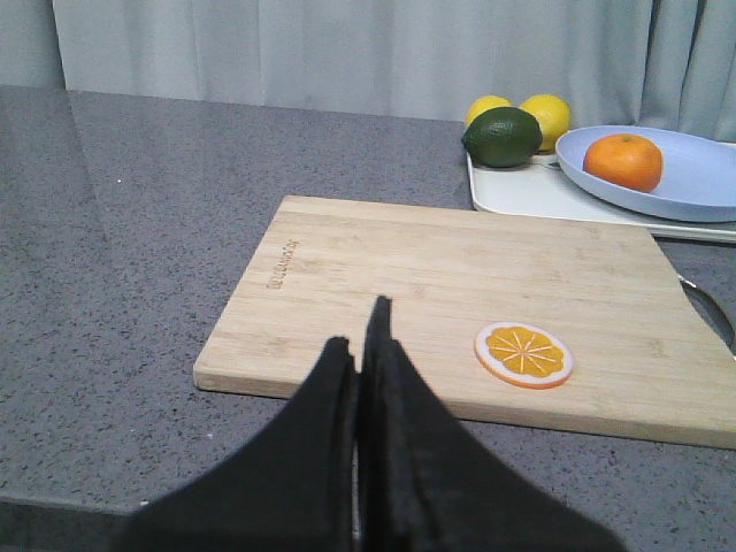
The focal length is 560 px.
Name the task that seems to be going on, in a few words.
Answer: Possibly moving or sorting fruit
Estimate depth: the spot at (28, 79). Answer in centimeters. Round it. Leave out the unit.
Answer: 85
Say how far the spot at (22, 22) is from the spot at (1, 60). Answer in centimeters. Round it. Leave out the unit.
Answer: 7
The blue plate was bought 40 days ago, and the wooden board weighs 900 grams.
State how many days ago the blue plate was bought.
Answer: The blue plate was bought 40 days ago.
Which is farther from the spot the photo was taken from, the spot at (681, 53) or the spot at (283, 250)?
Answer: spot at (681, 53)
Please identify which of the cutting board located at (403, 289) and the spot at (1, 60) is nearest the camera.
Answer: cutting board located at (403, 289)
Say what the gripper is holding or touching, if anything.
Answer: The gripper doesn't appear to be holding anything.
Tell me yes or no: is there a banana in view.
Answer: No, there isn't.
